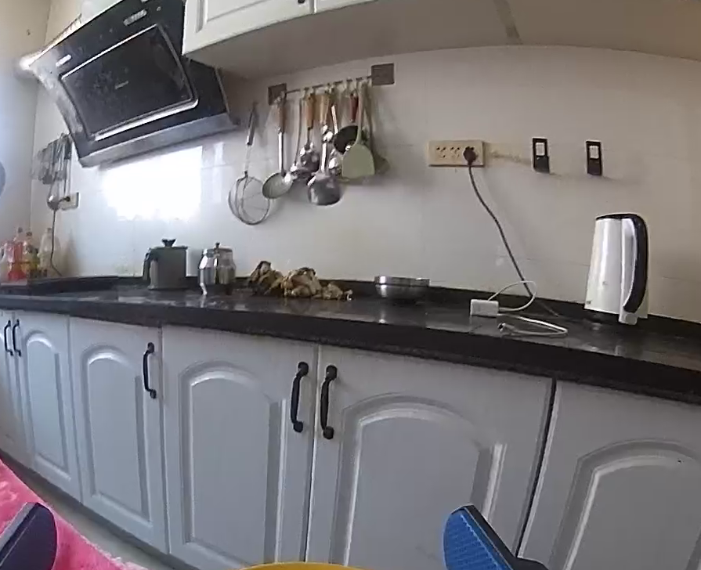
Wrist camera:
Q1. Depth estimate for point 316,528, please. Give it in centimeters.
A1. 80.9 cm

Q2. Find how much deeper point 274,37 is than point 564,394 in this image. Give it in centimeters.
A2. 59.2 cm

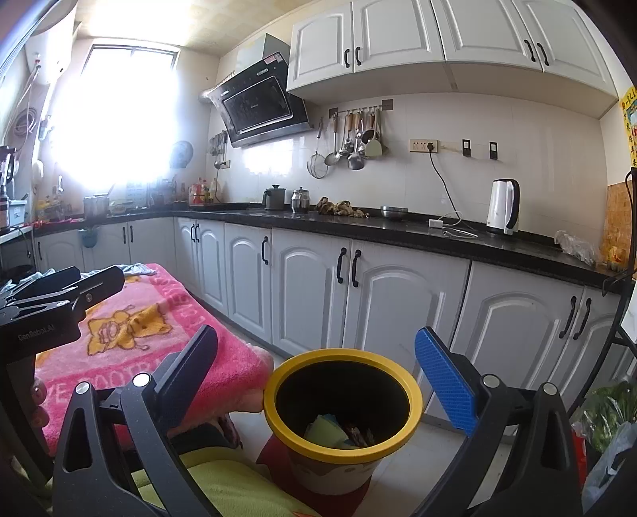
Q3. Depth estimate for point 172,180, please. Give it in centimeters.
A3. 206.6 cm

Q4. Find how much deeper point 129,251 is than point 440,98 in this image. Give it in centimeters.
A4. 52.2 cm

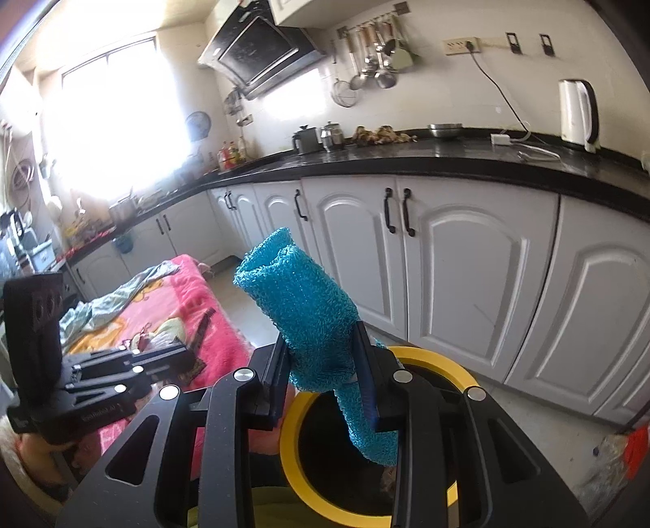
Q5. Depth estimate for point 277,72, please. Give it in centimeters.
A5. 118.6 cm

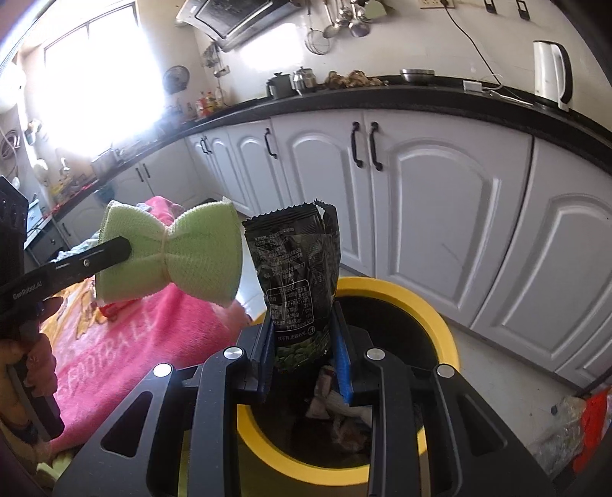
Q6. Depth estimate for point 192,345, please. Give it in centimeters.
A6. 23.3 cm

